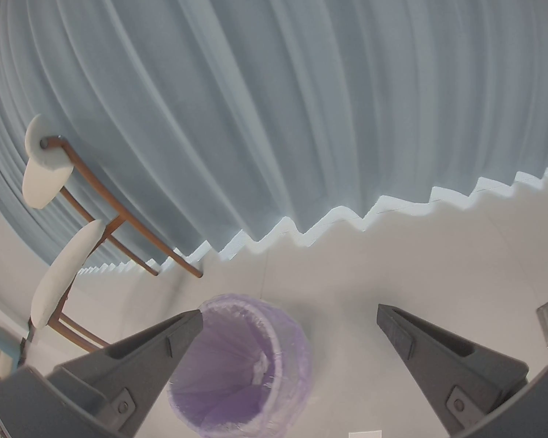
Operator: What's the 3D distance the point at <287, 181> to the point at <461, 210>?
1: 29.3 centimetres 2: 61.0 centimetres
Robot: 2
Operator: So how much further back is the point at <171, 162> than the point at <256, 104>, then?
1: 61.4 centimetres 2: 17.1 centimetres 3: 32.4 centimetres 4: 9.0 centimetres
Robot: 2
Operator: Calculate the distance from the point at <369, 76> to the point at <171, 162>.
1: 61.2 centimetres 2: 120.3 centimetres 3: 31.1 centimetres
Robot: 1
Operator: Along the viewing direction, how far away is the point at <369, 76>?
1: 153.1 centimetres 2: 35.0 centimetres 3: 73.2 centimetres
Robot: 2
